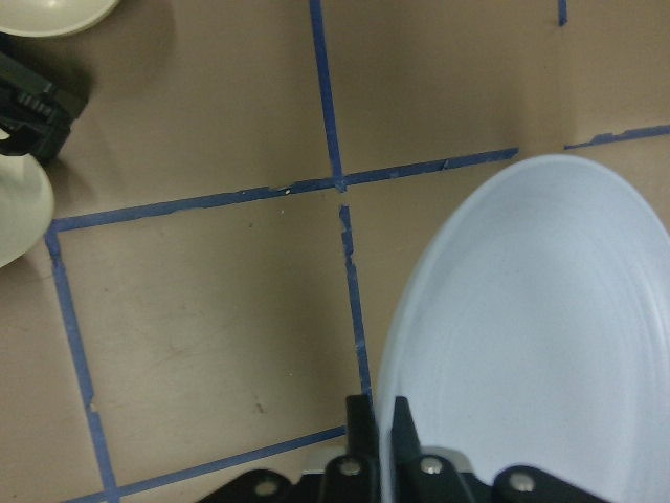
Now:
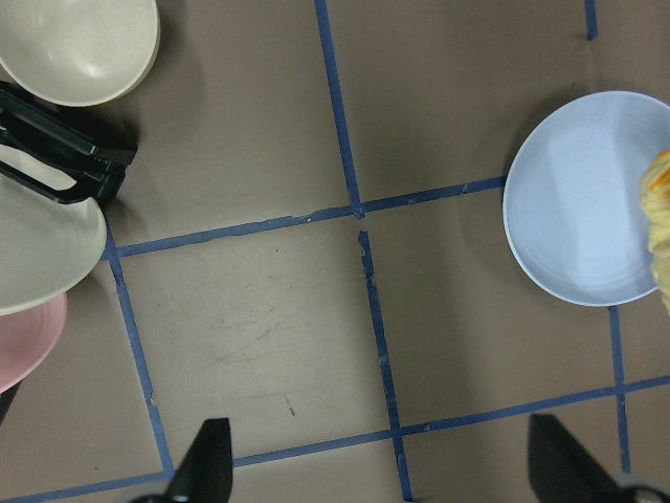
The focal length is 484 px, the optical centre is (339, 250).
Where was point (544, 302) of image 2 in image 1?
hidden
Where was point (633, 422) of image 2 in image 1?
hidden
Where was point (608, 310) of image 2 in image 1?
hidden
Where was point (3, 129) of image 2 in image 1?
out of view
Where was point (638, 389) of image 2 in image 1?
hidden
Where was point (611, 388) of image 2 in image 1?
hidden
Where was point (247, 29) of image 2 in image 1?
out of view
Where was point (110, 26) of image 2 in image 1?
out of view
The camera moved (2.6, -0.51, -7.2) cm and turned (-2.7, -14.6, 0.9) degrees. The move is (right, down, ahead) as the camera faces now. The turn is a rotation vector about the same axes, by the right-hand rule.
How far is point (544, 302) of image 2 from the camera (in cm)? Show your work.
Match in image 1: hidden, so can't triangulate
Depth ≈ 49.4 cm
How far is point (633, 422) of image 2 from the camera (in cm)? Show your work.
Match in image 1: hidden, so can't triangulate
Depth ≈ 52.2 cm
